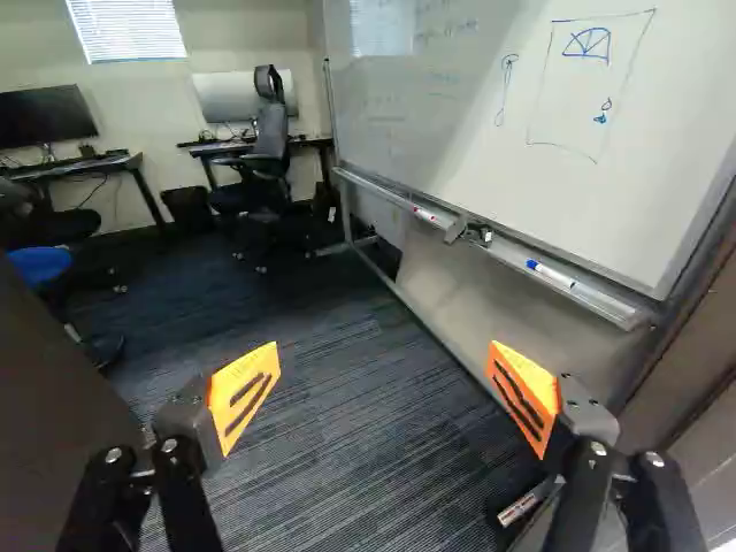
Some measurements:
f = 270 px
How far is the surface at <265, 87> from the surface at <424, 239>? Answer: 1464 mm
The surface at <561, 522> and the surface at <313, 105>: which one is nearer to the camera? Answer: the surface at <561, 522>
Is it more than 60 mm from the camera to the surface at <181, 497>? True or false? Answer: true
What depth does the camera see the surface at <73, 343> at? Answer: 819 mm
Tell me the distance from the viewpoint to the surface at <644, 225>. Answer: 472 mm
Range to the surface at <424, 239>? Answer: 1400 mm
From where this photo was taken, how far away is the surface at <265, 87>? Answer: 1744 mm
Could you tell me how far apart the surface at <181, 497> and the surface at <561, 522> really are? Answer: 118 mm
